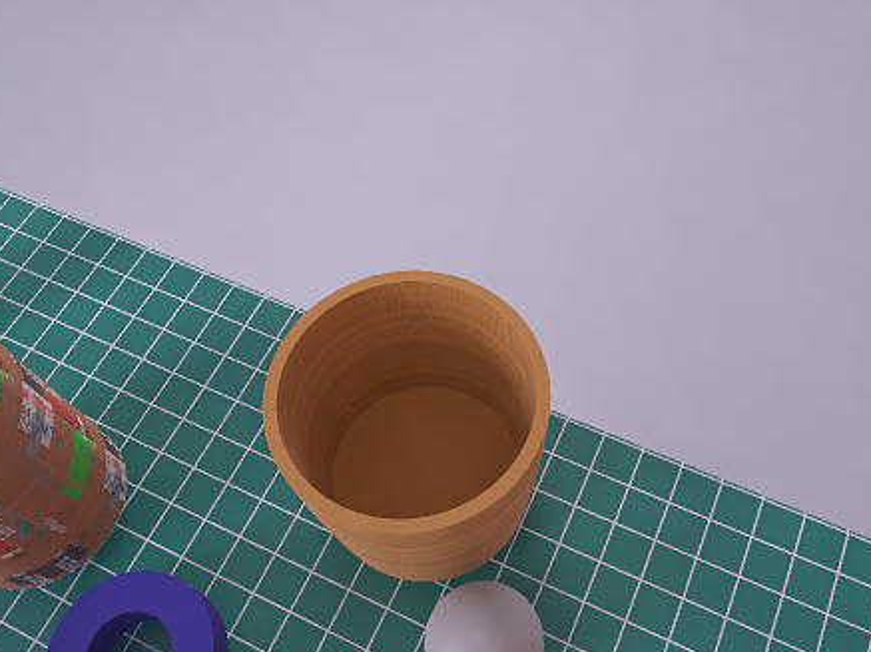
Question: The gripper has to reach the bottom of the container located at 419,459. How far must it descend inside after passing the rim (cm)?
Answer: 8.0 cm

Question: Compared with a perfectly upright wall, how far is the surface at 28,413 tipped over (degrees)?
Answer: 0 degrees

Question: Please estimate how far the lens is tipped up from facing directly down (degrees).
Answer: 30 degrees

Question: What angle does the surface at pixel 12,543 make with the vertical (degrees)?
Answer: 0 degrees

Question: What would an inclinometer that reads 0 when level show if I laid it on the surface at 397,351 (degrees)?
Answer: 87 degrees

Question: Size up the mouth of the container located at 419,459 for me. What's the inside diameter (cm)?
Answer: 8.5 cm

